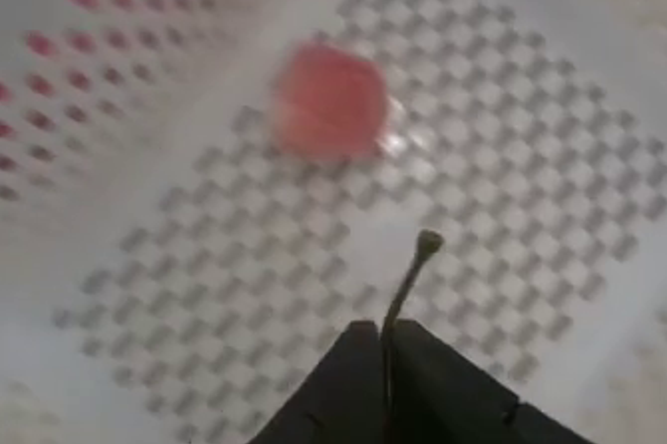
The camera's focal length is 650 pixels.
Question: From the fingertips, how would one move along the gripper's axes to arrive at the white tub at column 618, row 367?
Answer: 70 mm to the right, 40 mm down, 55 mm forward.

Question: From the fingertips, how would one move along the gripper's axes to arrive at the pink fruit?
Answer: 7 mm to the left, 30 mm up, 71 mm forward.

